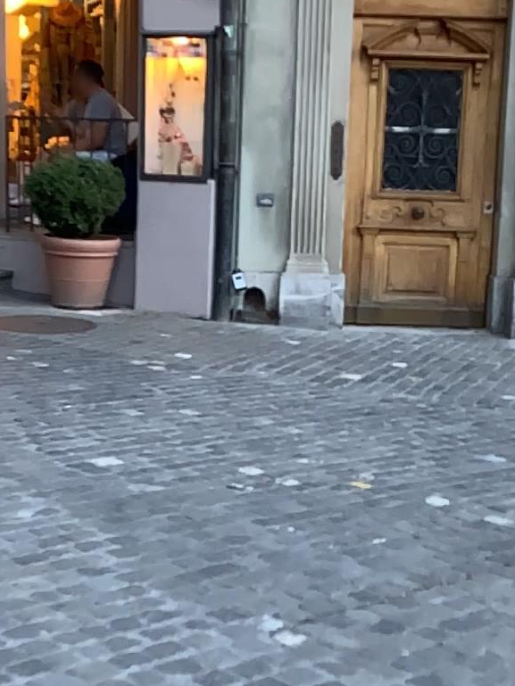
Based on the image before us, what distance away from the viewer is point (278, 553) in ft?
13.9

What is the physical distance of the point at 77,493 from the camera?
4.85 m

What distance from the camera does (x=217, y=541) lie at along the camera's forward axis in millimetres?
4363

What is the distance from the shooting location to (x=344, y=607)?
12.4 feet
